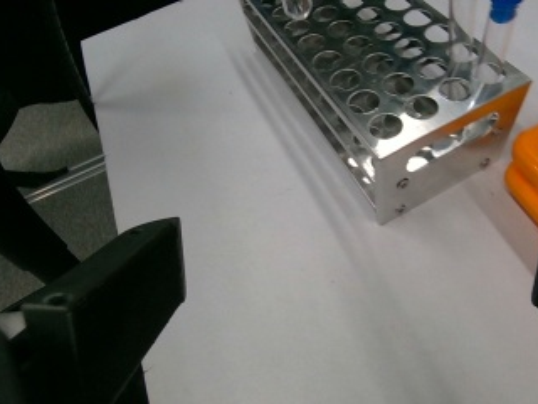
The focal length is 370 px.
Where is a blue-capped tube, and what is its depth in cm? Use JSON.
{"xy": [493, 61], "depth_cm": 20.7}
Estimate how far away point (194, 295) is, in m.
0.248
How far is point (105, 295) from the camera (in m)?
0.063
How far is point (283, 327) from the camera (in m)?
0.228
